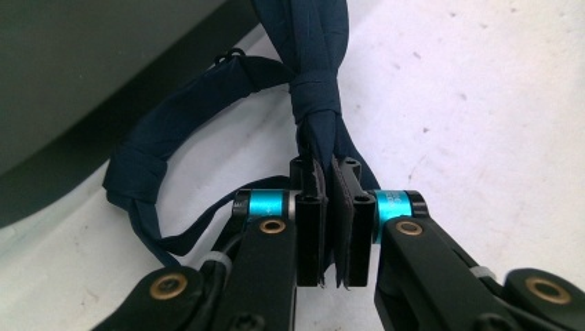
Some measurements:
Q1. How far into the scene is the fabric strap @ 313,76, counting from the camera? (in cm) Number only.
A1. 9.4

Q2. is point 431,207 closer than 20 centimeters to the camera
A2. yes

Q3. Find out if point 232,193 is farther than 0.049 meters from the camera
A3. yes

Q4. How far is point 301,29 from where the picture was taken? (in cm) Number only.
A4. 9.4

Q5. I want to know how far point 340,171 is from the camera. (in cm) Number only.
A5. 9.1

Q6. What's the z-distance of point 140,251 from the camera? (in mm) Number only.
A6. 113

